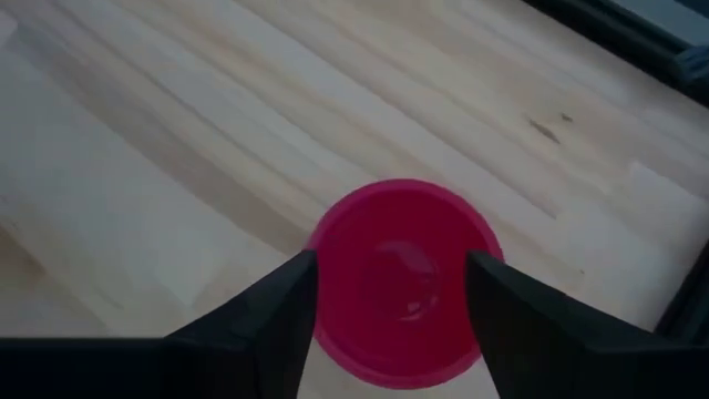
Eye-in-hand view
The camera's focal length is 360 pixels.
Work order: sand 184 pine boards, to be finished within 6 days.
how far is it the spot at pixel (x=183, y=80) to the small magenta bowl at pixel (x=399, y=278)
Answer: 22.7 centimeters
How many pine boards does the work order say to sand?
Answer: The work order says to sand 184 pine boards.
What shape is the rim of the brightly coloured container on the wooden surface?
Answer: Round
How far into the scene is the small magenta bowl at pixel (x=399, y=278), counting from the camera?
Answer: 23.8 centimeters
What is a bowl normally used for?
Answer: Holding food or small items
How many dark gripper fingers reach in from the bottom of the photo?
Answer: Two
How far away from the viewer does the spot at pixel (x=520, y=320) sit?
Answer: 7.4 centimeters
